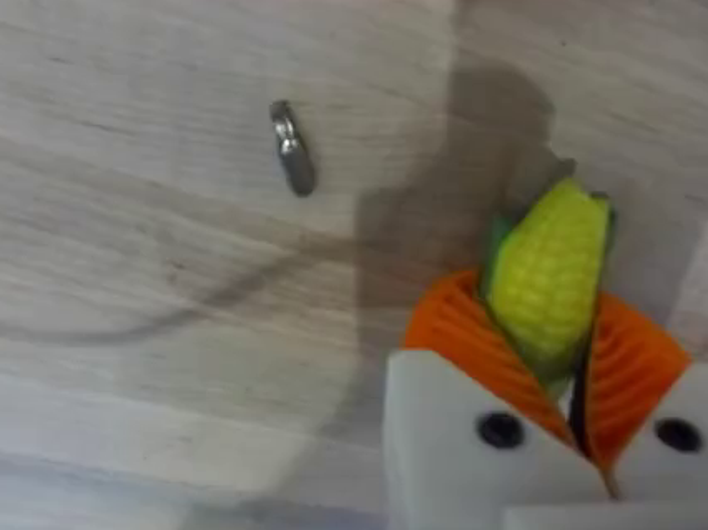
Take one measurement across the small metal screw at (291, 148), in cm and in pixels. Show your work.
Actual span ≈ 2.8 cm
Edge pixels: (274, 101), (309, 195)
Apparent span = √((309 - 274)² + (195 - 101)²) = 100 px
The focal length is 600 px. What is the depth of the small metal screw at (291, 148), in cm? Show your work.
Depth = focal length × actual span / apparent span = 600 × 2.8 / 100 = 16.8 cm
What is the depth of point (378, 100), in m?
0.17
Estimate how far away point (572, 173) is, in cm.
17.9
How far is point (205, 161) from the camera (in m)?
0.17
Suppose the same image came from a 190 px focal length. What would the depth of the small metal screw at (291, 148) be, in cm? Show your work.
Depth = focal length × actual span / apparent span = 190 × 2.8 / 100 = 5.3 cm
